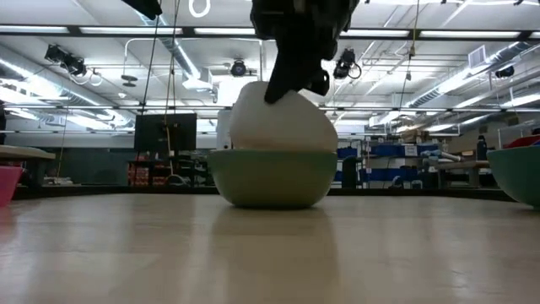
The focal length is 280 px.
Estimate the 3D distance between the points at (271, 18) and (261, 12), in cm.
1.4
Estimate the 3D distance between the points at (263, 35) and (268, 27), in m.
0.018
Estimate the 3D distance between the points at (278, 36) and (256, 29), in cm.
7.0
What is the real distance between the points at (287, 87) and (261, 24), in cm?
10.3
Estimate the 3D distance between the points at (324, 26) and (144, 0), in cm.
33.2
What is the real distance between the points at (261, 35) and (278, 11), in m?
0.052
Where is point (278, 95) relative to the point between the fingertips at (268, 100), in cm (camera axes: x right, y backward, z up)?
1.0, 0.7, 0.5
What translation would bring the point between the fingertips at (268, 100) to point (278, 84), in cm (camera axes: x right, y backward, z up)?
1.0, 0.7, 1.7
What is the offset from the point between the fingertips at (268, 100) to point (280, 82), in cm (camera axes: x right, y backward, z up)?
1.3, 0.8, 1.9
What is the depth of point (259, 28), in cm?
35.3
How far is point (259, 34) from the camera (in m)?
0.363
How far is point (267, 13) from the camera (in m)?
0.327
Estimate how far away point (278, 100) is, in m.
0.311
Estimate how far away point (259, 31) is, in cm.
35.8
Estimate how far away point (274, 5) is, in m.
0.320
